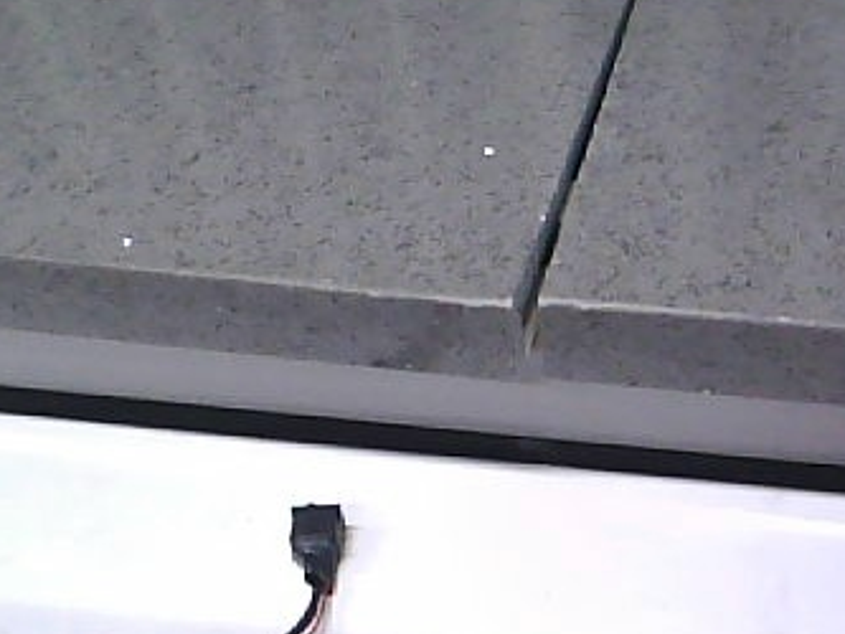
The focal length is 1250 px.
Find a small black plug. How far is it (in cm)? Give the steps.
Pixel: (315, 523)
Edge pixels: (317, 505), (317, 587)
Span in the image = 587 - 505 = 82 px
True span: about 3.6 cm
Distance from the camera = focal length * true span / span in the image = 1250 * 3.6 / 82 = 54.9 cm
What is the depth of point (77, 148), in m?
0.567
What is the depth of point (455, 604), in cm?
50.3
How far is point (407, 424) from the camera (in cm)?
56.8
